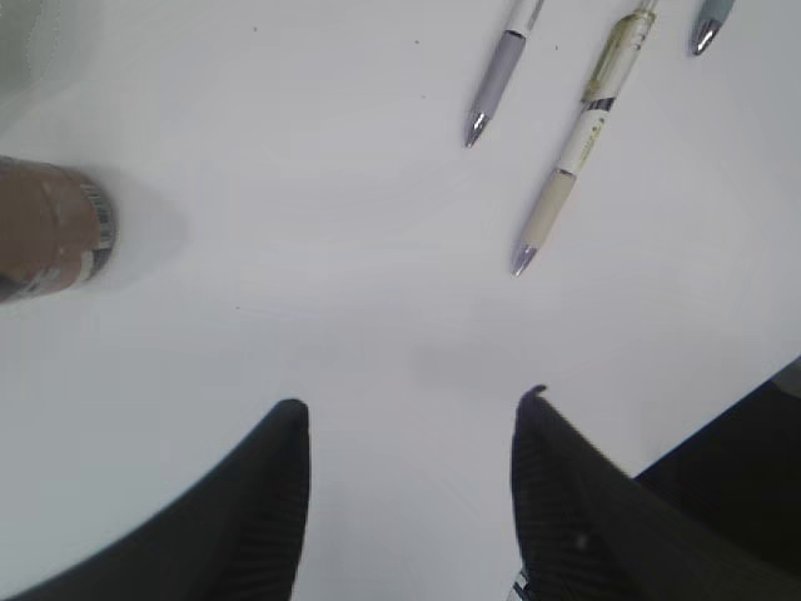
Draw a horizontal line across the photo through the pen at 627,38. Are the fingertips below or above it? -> Below
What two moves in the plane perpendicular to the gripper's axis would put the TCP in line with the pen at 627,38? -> Right 10.3 cm, up 7.4 cm
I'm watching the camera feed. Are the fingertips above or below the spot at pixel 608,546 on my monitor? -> Above
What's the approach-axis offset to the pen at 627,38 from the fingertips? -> Approximately 21.4 cm
